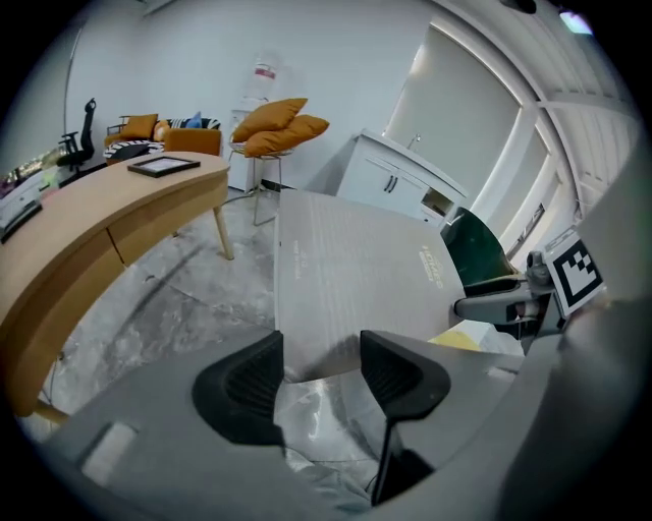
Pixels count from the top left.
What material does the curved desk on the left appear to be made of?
Light-coloured wood

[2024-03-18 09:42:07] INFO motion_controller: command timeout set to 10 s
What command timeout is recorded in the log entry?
The recorded command timeout is 10 s.

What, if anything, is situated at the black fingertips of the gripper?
A large, flat-sided grey box or panel is situated at the fingertips, although it is not clear whether they are touching it.

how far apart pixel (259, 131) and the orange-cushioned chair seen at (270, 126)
Estimated: 8.3cm.

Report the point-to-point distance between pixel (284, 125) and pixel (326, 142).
Just about 63.8cm.

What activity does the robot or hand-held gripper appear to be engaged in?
Possibly approaching or handling a large object

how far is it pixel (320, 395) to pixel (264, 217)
109.5cm or so.

